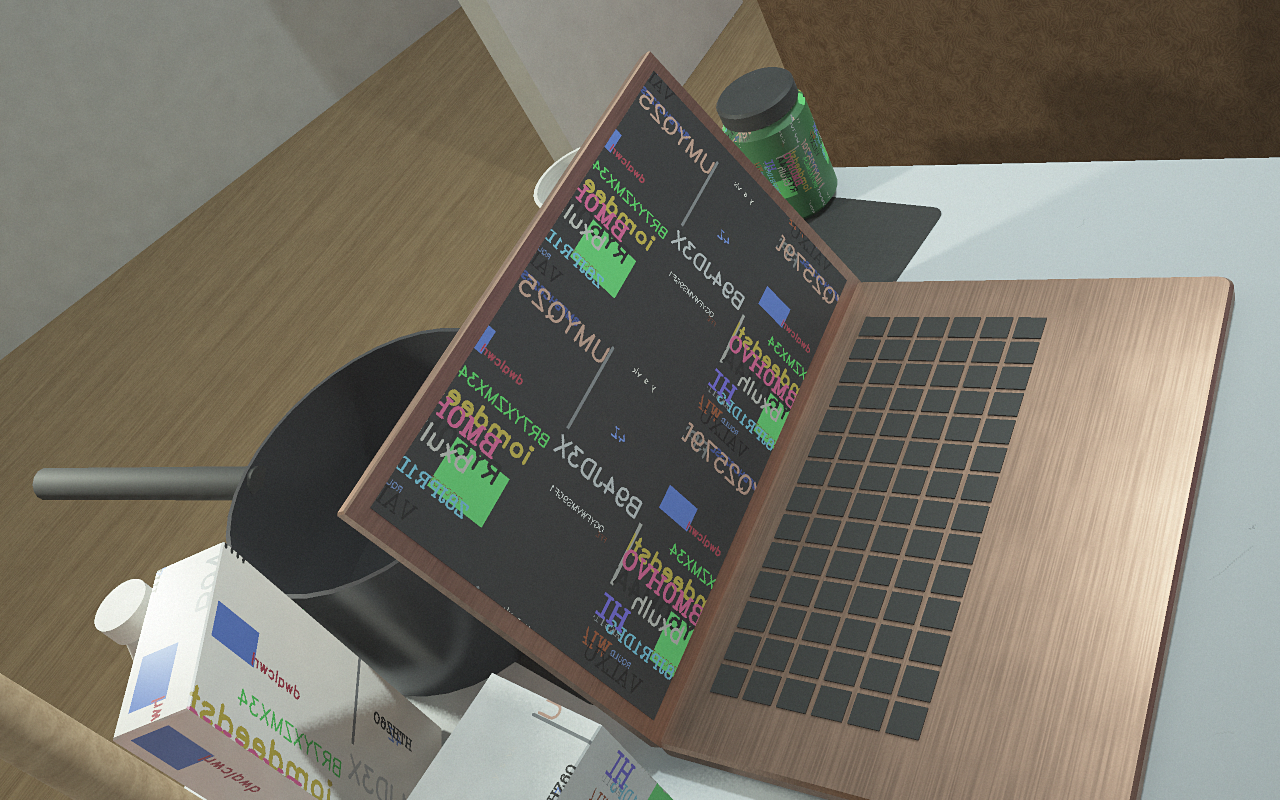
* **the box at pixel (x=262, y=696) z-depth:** 50.4 cm
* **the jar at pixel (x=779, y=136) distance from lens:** 76.4 cm
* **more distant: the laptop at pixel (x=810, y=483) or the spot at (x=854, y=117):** the spot at (x=854, y=117)
